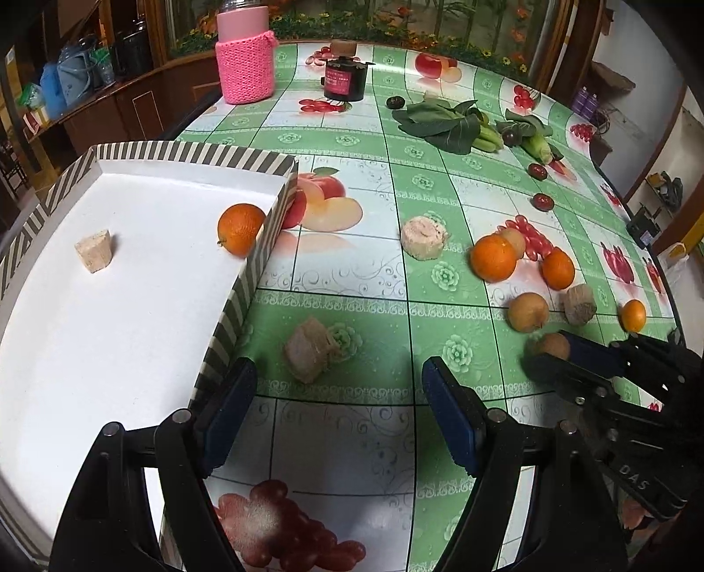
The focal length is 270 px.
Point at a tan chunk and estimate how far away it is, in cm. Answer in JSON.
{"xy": [309, 348], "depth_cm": 11.2}
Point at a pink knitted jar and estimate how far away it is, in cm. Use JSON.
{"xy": [255, 66], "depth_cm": 24.6}
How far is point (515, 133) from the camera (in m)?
0.279
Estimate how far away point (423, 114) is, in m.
0.261
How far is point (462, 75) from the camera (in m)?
0.344
